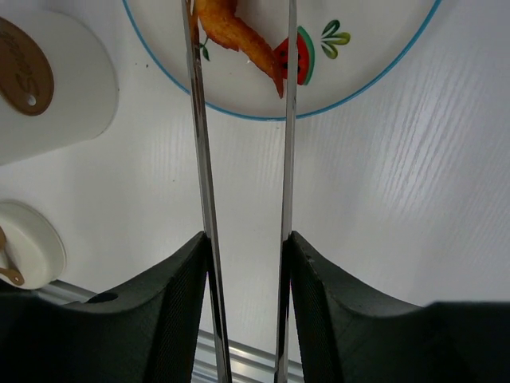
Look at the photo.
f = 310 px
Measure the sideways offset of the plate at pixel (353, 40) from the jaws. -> Right: 6.6 cm
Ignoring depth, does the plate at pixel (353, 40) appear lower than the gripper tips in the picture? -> No
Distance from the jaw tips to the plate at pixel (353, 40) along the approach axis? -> 11.9 cm
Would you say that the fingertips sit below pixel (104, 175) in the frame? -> Yes
